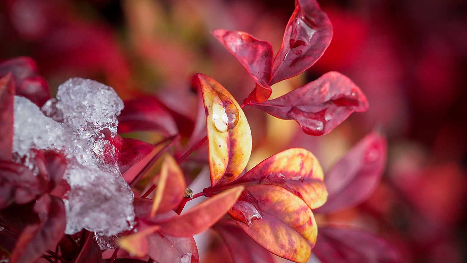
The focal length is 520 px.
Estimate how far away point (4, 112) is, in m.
0.122
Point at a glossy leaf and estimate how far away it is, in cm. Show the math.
Location: (318, 103)
Edges: (248, 104), (365, 97)
Apparent size = √((365 − 248)² + (104 − 97)²) = 117 px
Actual size ≈ 3.4 cm
Distance = focal length × actual size / apparent size = 520 × 3.4 / 117 = 15.1 cm
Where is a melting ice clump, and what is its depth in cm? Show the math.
Location: (82, 151)
Edges: (59, 86), (114, 233)
Apparent size = √((114 − 59)² + (233 − 86)²) = 157 px
Actual size ≈ 4.2 cm
Distance = focal length × actual size / apparent size = 520 × 4.2 / 157 = 13.9 cm
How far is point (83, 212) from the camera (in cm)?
12.9
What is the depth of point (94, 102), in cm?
15.7
